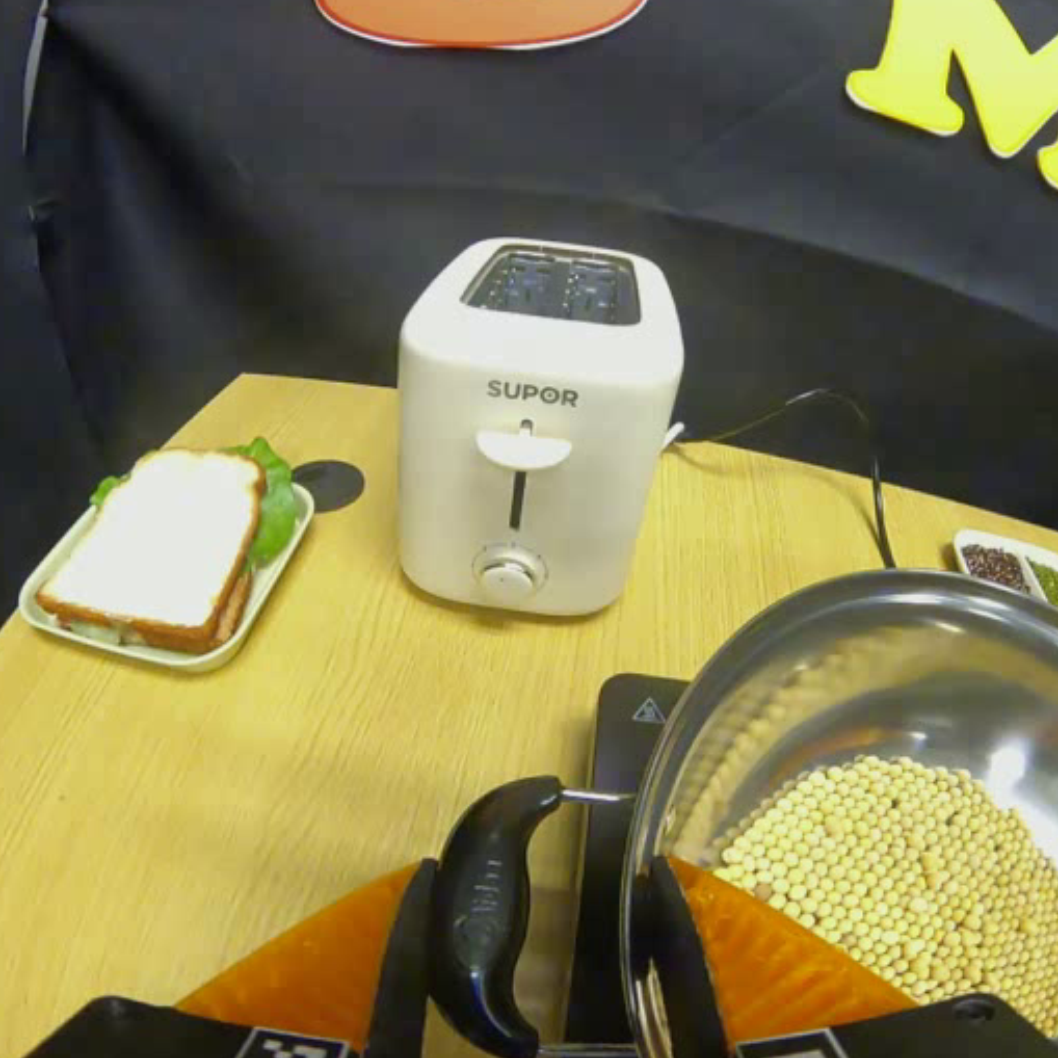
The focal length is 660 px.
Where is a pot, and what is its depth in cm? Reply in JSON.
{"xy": [934, 668], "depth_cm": 22.5}
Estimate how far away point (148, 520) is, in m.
0.307
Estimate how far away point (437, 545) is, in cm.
32.3
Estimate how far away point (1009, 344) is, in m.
0.508
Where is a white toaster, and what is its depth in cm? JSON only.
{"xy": [537, 373], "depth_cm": 25.1}
